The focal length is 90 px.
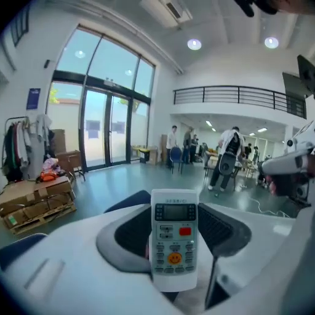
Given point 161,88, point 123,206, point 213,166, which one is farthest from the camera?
point 161,88

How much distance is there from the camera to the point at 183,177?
8.610 ft

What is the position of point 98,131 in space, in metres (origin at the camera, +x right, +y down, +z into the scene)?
(-1.722, -0.732, 2.515)

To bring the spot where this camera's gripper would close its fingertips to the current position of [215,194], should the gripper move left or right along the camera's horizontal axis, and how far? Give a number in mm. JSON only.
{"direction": "right", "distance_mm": 1273}

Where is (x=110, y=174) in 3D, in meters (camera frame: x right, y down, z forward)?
(-1.307, 0.475, 2.479)

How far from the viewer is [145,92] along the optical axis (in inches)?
128.64

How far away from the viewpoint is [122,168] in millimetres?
3002

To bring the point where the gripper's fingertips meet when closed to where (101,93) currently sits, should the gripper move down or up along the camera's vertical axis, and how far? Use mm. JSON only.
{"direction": "up", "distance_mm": 1864}

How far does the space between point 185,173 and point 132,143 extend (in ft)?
7.158

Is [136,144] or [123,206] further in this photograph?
[136,144]

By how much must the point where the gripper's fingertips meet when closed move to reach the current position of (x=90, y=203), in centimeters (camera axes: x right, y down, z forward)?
(-118.6, 70.6, 125.6)

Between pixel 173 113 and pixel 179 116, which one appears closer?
pixel 173 113

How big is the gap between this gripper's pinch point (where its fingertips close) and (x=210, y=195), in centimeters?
211.0

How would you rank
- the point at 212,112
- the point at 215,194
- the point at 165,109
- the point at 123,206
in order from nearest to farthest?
the point at 123,206 → the point at 215,194 → the point at 212,112 → the point at 165,109

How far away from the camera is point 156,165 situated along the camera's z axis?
3566 mm

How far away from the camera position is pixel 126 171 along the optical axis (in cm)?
277.3

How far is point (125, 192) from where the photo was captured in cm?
179.7

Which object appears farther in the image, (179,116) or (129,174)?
(179,116)

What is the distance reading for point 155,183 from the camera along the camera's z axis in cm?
223.4

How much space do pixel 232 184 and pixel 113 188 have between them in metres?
3.173

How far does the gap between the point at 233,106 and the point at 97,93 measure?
4.390m

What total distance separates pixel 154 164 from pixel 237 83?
4668 millimetres

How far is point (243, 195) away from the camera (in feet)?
5.170

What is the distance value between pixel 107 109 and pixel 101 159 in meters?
1.501

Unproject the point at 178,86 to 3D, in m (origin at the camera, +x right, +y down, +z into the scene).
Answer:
(0.887, -3.489, 3.824)

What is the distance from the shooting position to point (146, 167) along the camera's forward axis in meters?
3.223

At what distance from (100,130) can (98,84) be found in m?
1.294
